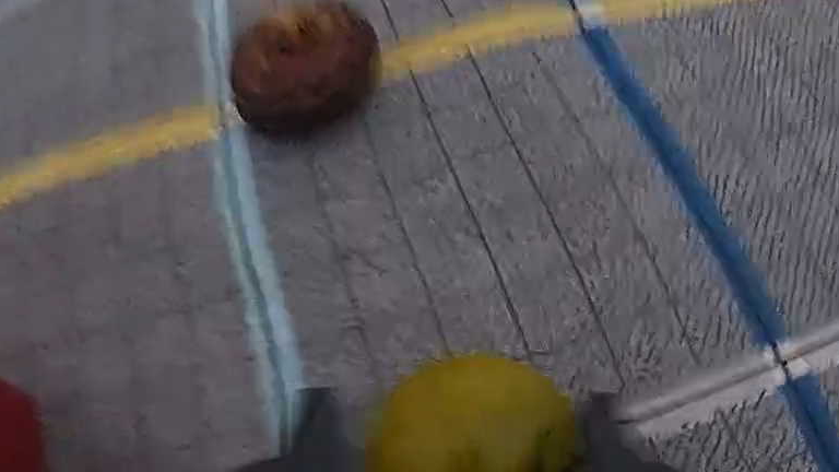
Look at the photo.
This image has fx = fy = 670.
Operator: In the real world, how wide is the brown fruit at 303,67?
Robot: approx. 3.9 cm
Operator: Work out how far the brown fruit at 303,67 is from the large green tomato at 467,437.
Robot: approx. 9.9 cm
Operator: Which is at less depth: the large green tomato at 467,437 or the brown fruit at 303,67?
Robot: the large green tomato
